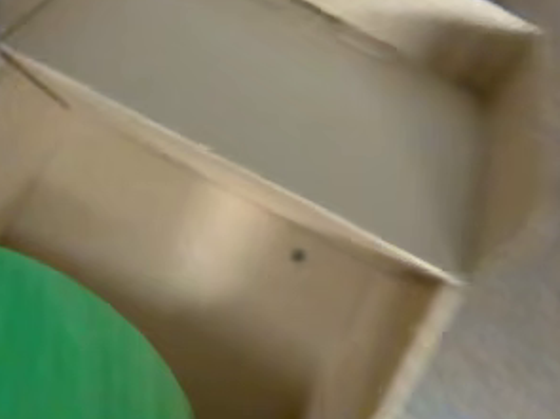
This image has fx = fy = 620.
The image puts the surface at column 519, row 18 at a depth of 13.4 inches.
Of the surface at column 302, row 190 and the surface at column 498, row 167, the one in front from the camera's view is the surface at column 302, row 190.
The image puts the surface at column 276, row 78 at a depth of 10.5 inches.
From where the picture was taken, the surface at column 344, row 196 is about 9.3 inches away.
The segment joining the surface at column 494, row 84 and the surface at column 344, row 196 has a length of 5.1 inches.
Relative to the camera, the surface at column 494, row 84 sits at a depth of 12.7 inches.
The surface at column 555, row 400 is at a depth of 13.3 inches.
